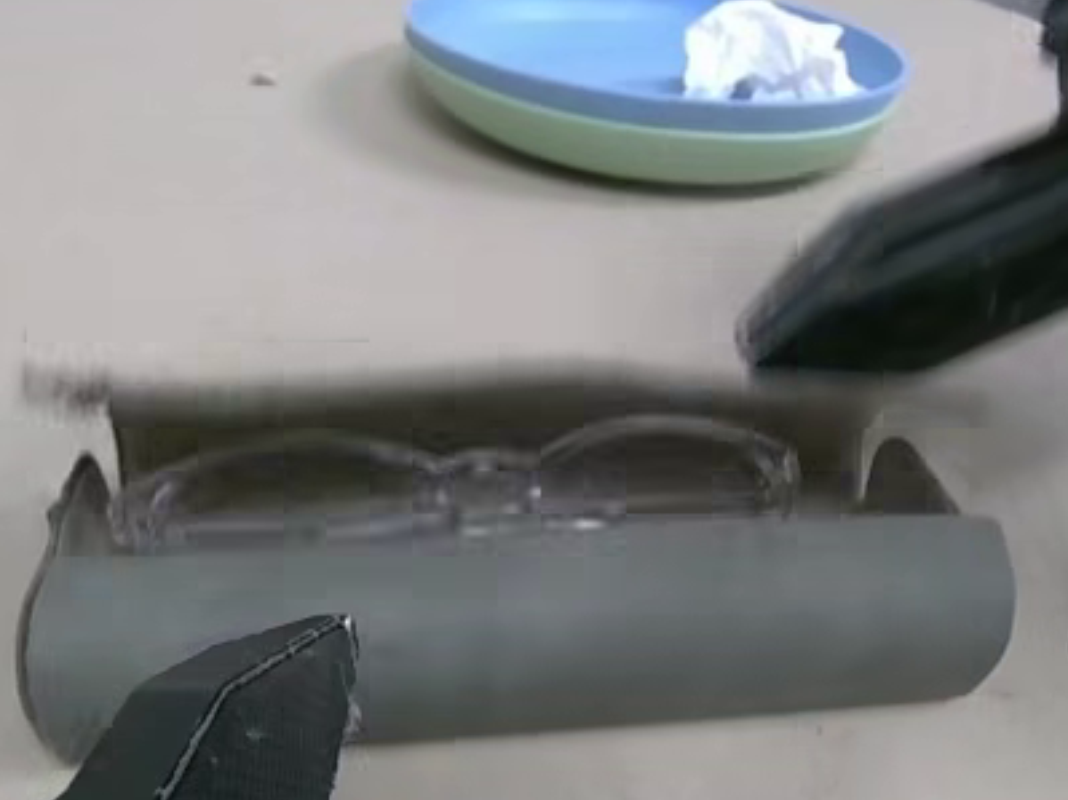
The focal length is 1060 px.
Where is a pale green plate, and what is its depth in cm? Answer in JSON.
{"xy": [606, 148], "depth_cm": 33.9}
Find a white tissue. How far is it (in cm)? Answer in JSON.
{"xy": [748, 46], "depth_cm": 37.7}
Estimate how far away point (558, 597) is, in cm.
15.9
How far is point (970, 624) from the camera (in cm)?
17.3
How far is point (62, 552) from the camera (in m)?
0.15
